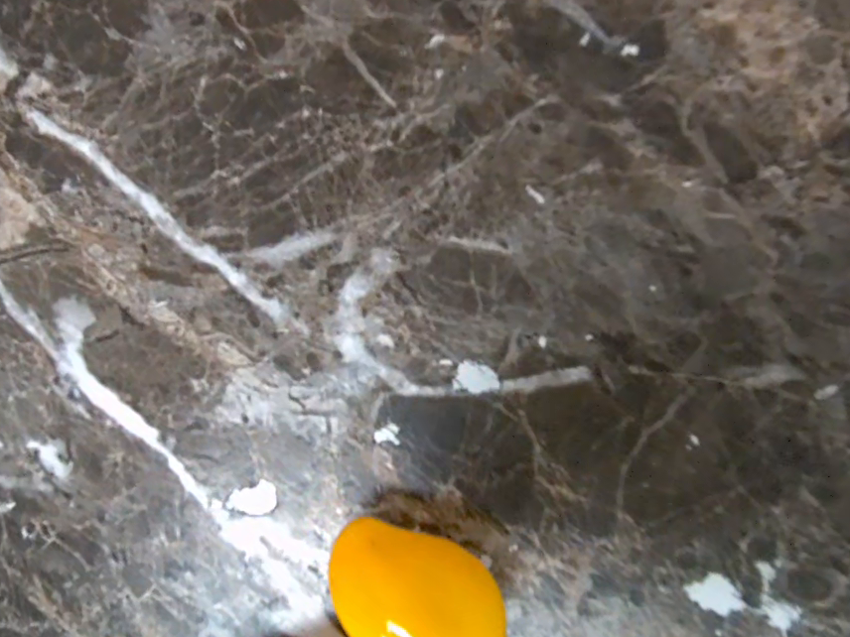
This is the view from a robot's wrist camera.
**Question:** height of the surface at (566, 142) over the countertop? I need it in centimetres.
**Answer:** 0.0 centimeters.

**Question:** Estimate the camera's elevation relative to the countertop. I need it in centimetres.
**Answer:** 14.4 centimeters.

